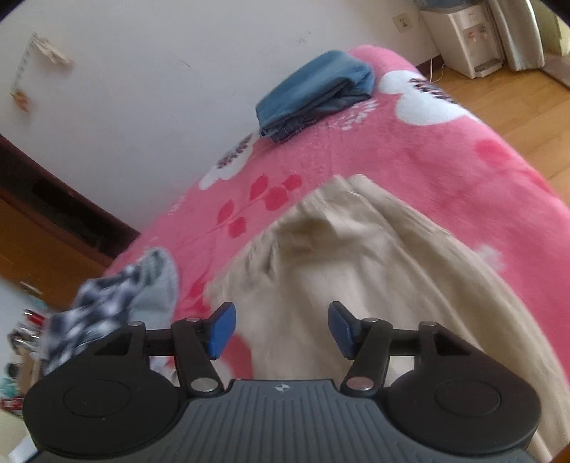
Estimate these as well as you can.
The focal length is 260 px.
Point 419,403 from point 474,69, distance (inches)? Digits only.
56.4

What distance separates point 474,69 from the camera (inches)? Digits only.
31.2

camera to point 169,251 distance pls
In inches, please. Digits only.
22.7

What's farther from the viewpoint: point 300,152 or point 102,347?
point 300,152

